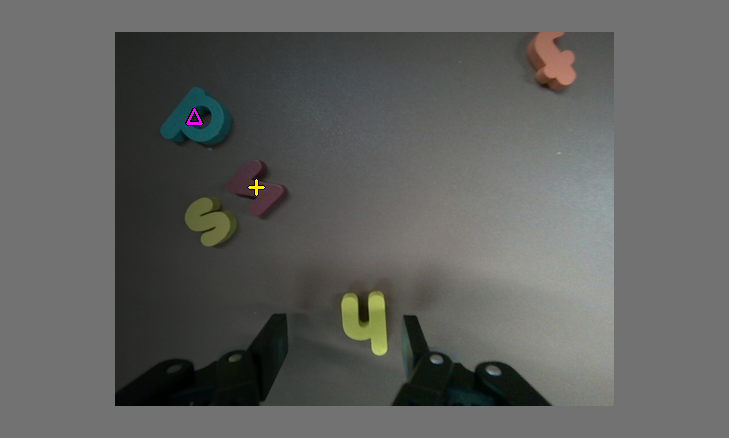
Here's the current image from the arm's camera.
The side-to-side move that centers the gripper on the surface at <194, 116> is 7.8 centimeters left.
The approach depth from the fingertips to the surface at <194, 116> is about 0.6 centimeters.
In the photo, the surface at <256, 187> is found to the left of the gripper.
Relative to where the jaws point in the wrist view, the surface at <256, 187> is 7.7 centimeters up.
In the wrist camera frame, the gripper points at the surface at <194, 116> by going up.
